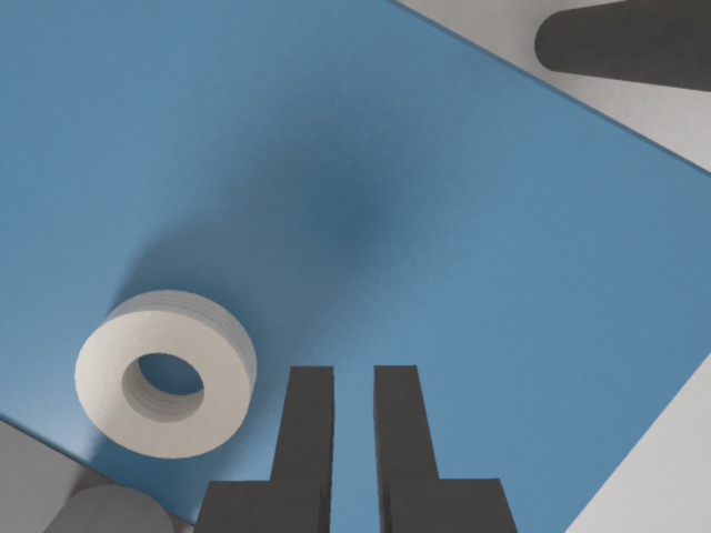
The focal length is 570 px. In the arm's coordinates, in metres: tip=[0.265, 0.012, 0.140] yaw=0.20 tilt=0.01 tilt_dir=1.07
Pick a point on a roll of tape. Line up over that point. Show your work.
Roll of tape: at (154, 409)
Where the gripper would land: (352, 300)
Gap right in the picture ≈ -0.082 m
Gap up in the picture ≈ -0.042 m
Picture right, in the arm's axes = (cos(yaw), sin(yaw)) = (cos(0.20), sin(0.20)) = (0.980, 0.199)
Picture up, in the arm's axes = (-sin(yaw), cos(yaw)) = (-0.199, 0.980)
Move = gap right · picture right + gap up · picture up = -0.082 · (0.980, 0.199) + (-0.042) · (-0.199, 0.980) = (-0.072, -0.057) m
Goal = tip + move = (0.265, 0.012) + (-0.072, -0.057) = (0.193, -0.045) m
Distance to move = √((-0.072)² + (-0.057)²) = 0.092 m
Lined up before the move (within 0.02 m)? 0.092 ≥ 0.02, so no
